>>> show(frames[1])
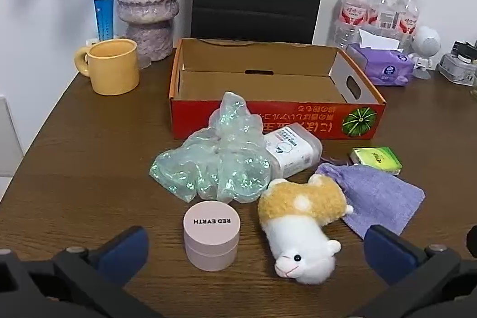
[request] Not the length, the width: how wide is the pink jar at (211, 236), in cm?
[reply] 5.3 cm.
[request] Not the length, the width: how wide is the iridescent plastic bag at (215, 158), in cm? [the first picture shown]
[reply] 13.1 cm.
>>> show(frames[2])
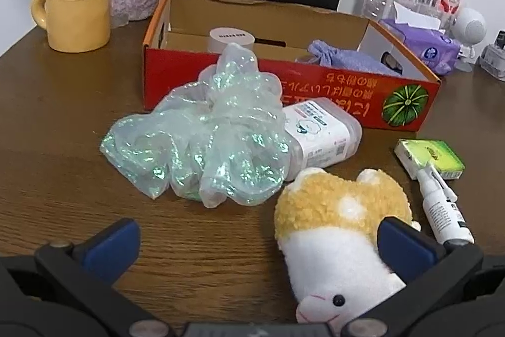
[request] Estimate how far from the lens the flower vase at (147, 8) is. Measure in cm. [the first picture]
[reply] 60.6 cm.
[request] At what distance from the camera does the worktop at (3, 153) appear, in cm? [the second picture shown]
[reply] 27.6 cm.
